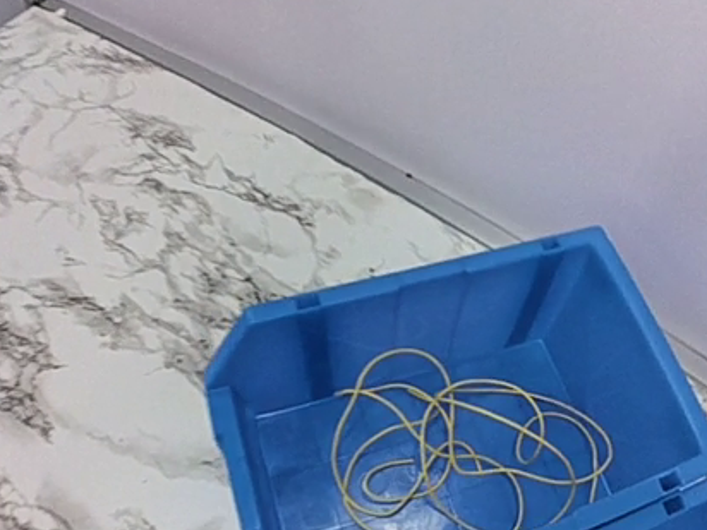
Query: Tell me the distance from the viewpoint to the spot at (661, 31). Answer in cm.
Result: That's 27.7 cm.
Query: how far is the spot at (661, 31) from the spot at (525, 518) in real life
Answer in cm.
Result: Roughly 29.4 cm.
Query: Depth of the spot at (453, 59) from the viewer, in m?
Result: Depth: 0.390 m.
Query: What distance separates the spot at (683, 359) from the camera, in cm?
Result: About 40.2 cm.
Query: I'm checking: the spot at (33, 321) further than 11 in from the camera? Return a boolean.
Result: True
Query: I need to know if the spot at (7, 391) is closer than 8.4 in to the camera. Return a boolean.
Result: False
